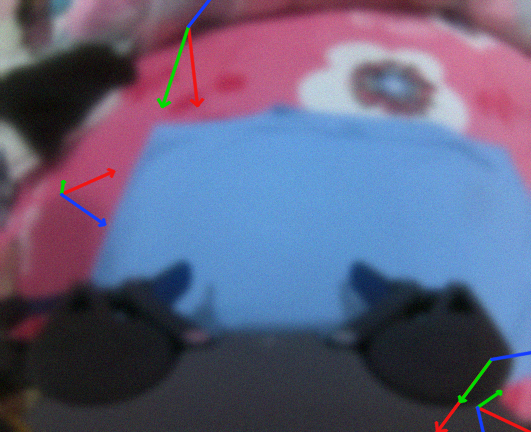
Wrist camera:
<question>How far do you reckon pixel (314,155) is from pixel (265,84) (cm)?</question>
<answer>It comes to 14.0 cm.</answer>
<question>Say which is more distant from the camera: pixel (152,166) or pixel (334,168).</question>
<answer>Pixel (152,166) lies farther out.</answer>
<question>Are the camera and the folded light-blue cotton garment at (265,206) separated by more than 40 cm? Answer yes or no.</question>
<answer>no</answer>
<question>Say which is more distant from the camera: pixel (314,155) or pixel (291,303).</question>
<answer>Pixel (314,155).</answer>
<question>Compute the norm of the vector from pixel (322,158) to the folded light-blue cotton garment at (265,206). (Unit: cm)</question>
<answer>I'd say 7.5 cm.</answer>
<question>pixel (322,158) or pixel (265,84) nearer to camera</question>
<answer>Looks like pixel (322,158).</answer>
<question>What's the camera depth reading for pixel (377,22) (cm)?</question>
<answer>That's 34.8 cm.</answer>
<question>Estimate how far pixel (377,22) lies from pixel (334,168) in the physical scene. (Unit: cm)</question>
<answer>~37.3 cm</answer>
